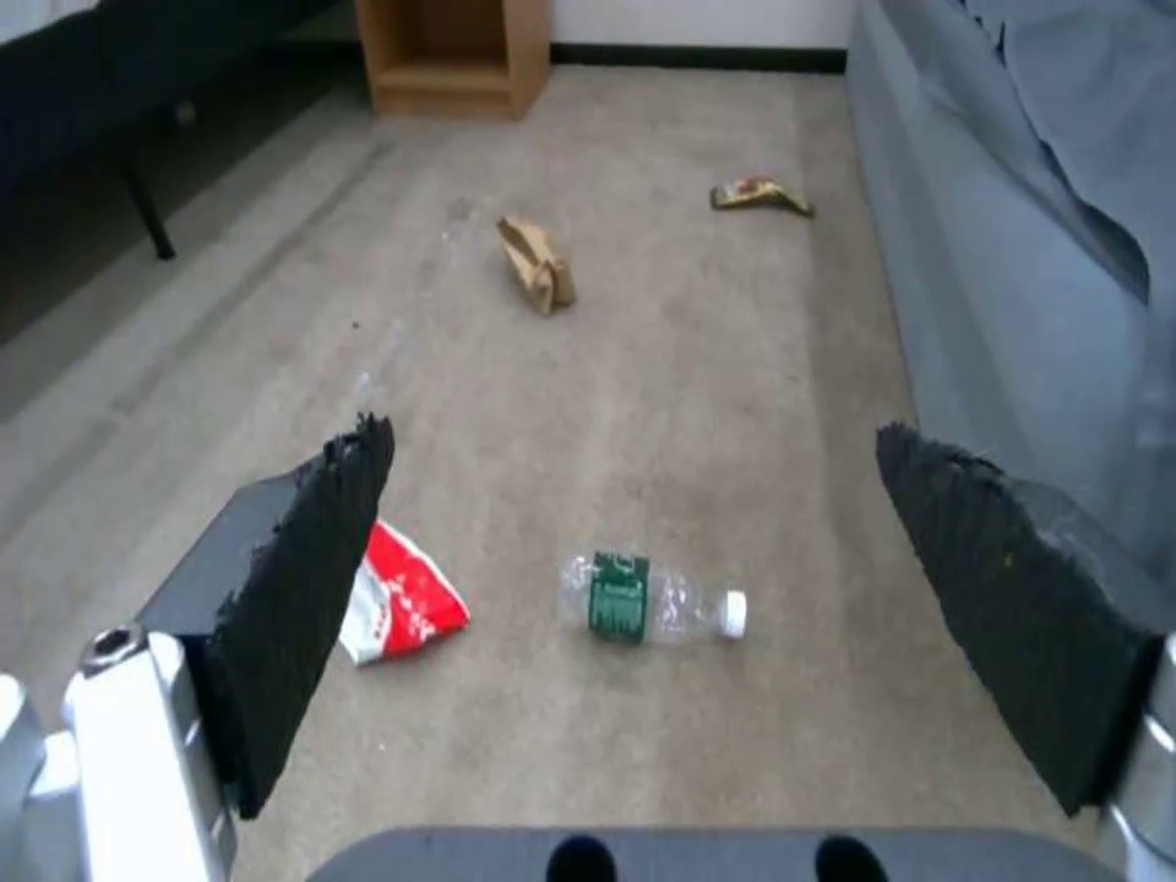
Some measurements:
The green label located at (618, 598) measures 5.1 cm across.
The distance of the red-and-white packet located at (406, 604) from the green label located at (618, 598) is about 21.1 cm.
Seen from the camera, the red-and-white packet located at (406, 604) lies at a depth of 58.9 cm.
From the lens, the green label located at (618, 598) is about 55.4 cm away.
